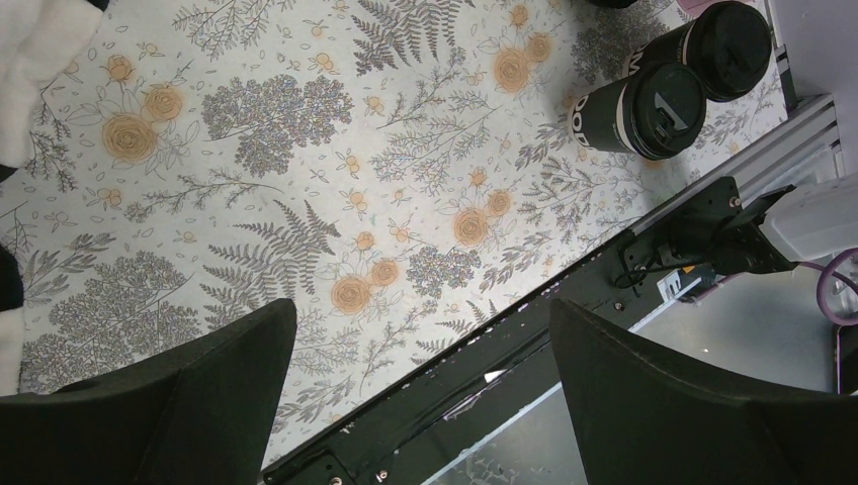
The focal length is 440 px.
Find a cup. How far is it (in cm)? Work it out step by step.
Pixel: (638, 116)
Endpoints: (621, 79), (660, 159)
Size in the image = √((660 - 621)² + (159 - 79)²) = 89 px
Physical size ≈ 8.3 cm
Distance = focal length × physical size / size in the image = 440 × 8.3 / 89 = 41.0 cm
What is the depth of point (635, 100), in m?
0.383
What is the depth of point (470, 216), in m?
0.476
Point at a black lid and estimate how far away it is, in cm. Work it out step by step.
Pixel: (731, 37)
Endpoints: (695, 69), (768, 26)
Size in the image = √((768 - 695)² + (69 - 26)²) = 85 px
Physical size ≈ 8.1 cm
Distance = focal length × physical size / size in the image = 440 × 8.1 / 85 = 41.9 cm
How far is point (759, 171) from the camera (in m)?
0.601
